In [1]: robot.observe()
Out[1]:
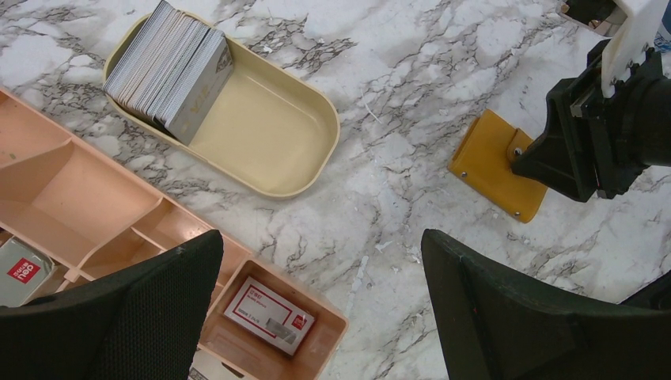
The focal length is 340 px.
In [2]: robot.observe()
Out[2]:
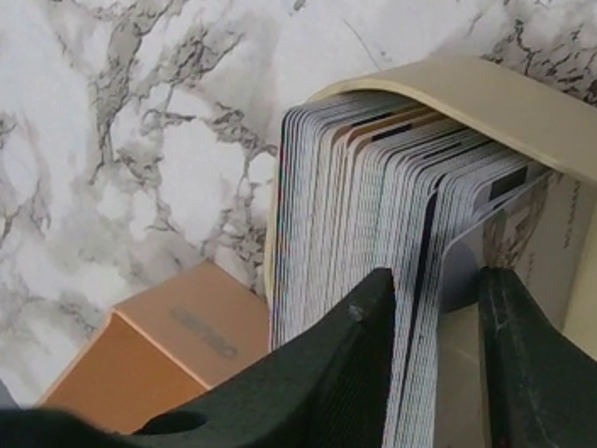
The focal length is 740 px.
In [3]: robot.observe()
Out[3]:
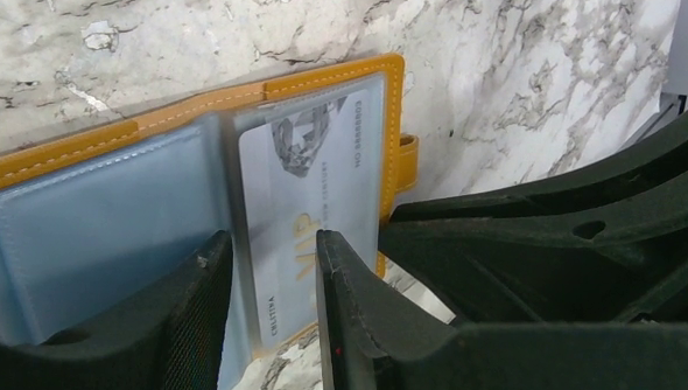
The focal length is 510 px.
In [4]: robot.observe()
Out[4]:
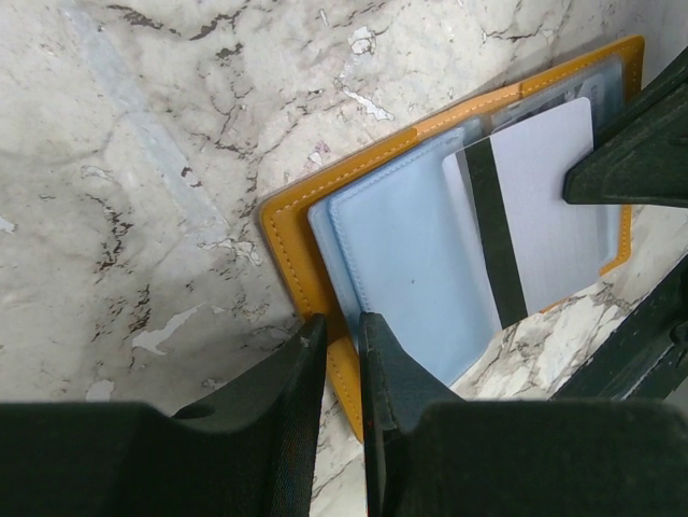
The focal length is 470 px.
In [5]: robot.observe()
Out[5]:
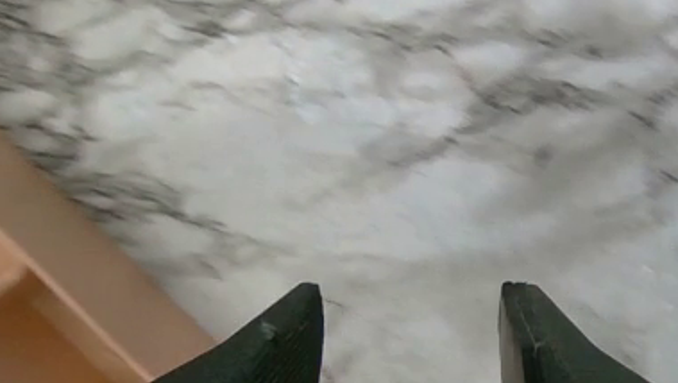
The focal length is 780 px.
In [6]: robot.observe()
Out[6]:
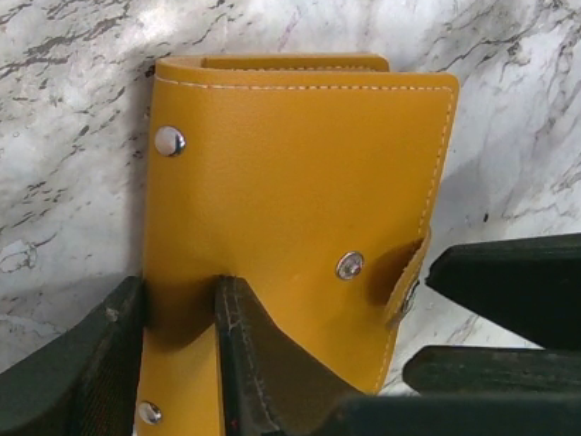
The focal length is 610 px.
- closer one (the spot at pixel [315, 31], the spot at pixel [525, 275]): The spot at pixel [315, 31].
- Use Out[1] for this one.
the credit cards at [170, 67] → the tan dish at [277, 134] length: 10.4 cm.
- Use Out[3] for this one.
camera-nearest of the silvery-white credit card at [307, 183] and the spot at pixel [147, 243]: The spot at pixel [147, 243].
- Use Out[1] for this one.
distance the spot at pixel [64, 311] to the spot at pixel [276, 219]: 25.5 cm.
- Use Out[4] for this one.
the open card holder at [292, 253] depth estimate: 13.9 cm.
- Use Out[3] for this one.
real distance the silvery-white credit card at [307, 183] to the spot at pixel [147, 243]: 5.6 cm.
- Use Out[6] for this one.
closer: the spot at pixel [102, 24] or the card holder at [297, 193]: The spot at pixel [102, 24].
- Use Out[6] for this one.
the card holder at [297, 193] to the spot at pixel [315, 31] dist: 4.2 cm.
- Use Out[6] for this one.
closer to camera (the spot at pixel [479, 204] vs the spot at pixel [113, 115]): The spot at pixel [113, 115].
